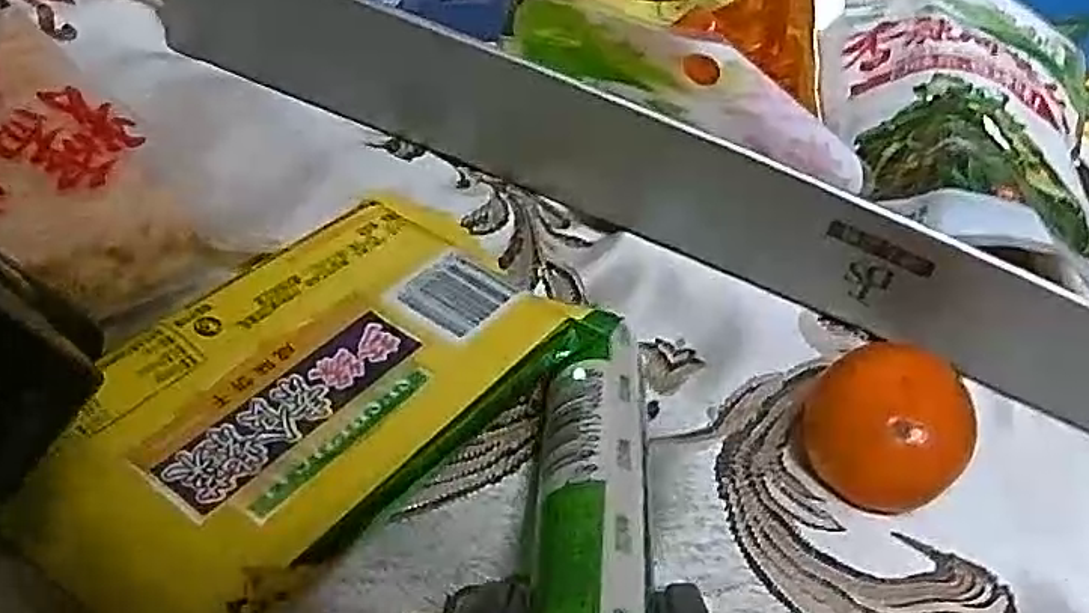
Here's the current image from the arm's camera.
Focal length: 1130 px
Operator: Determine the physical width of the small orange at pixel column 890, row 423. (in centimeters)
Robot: around 3.3 centimeters
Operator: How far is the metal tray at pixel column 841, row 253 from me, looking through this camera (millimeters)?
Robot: around 234 millimeters
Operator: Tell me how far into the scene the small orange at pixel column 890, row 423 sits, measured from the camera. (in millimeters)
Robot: around 208 millimeters
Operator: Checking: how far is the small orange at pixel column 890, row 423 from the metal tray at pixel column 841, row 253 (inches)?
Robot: around 1.7 inches
